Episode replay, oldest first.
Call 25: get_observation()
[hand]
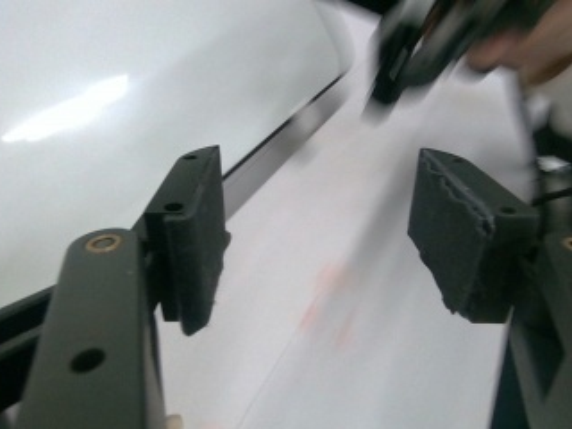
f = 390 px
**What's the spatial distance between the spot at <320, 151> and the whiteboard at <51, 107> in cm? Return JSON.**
{"estimate_cm": 19.6}

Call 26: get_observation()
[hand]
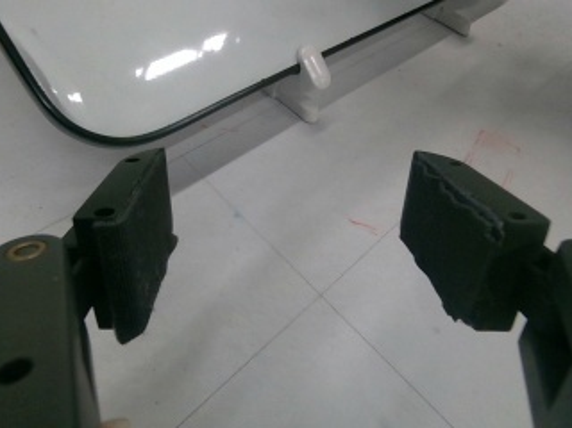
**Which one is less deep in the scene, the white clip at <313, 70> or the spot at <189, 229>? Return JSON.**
{"estimate": "spot at <189, 229>"}

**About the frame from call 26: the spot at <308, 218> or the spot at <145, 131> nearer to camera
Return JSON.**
{"estimate": "spot at <145, 131>"}

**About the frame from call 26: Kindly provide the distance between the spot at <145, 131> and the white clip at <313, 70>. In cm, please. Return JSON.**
{"estimate_cm": 8.8}

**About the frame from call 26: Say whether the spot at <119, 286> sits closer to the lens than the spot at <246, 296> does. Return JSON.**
{"estimate": true}

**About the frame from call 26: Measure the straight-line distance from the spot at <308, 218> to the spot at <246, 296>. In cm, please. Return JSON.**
{"estimate_cm": 4.8}

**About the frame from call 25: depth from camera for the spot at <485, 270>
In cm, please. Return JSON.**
{"estimate_cm": 8.0}

